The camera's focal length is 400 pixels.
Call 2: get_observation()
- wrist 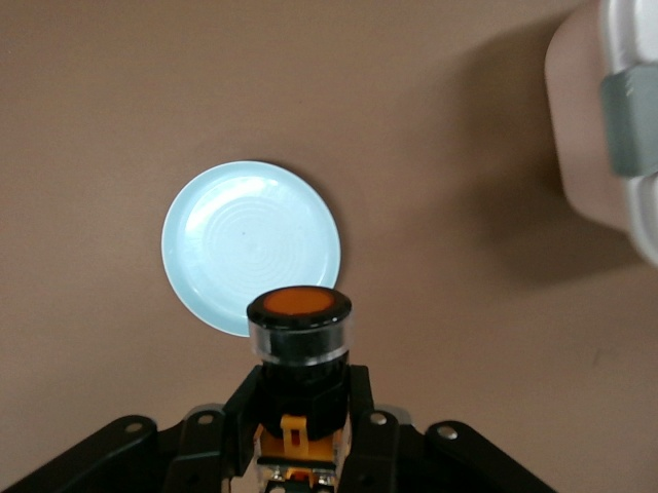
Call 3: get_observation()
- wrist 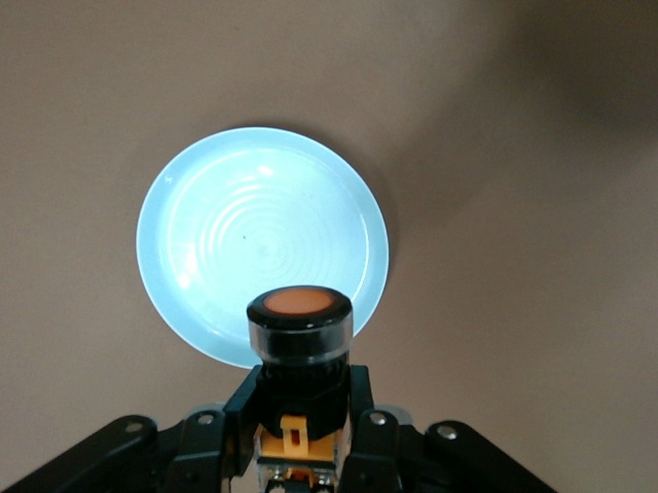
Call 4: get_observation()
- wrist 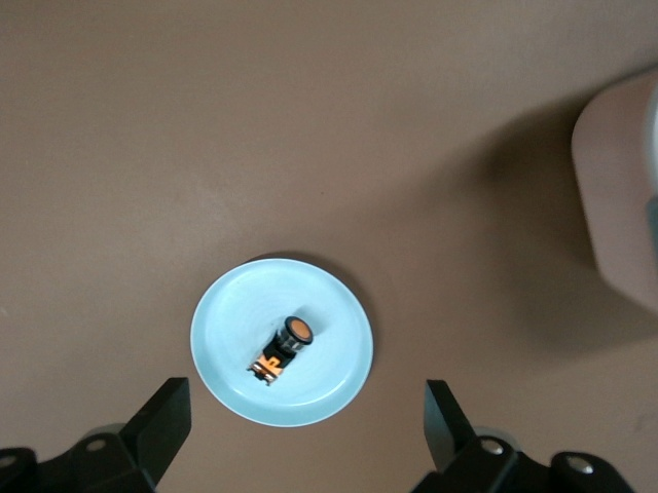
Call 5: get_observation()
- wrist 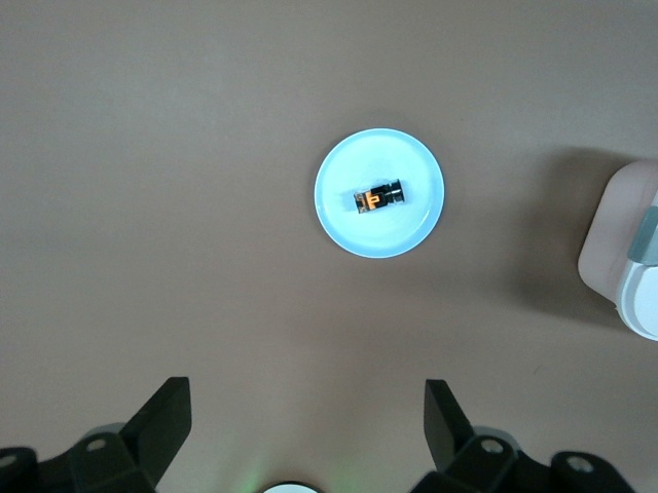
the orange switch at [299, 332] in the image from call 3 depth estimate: 0.118 m
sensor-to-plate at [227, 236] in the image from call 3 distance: 0.302 m
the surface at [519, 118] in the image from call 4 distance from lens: 0.361 m
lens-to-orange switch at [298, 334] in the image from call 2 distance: 0.119 m
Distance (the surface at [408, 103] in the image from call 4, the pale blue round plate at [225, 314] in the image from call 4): 0.274 m
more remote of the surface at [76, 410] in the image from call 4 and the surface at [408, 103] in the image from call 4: the surface at [76, 410] in the image from call 4
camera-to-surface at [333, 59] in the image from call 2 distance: 0.380 m
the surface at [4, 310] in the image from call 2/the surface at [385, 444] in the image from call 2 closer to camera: the surface at [385, 444] in the image from call 2
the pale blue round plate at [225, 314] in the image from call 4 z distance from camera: 0.412 m
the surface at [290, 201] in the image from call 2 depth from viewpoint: 0.405 m
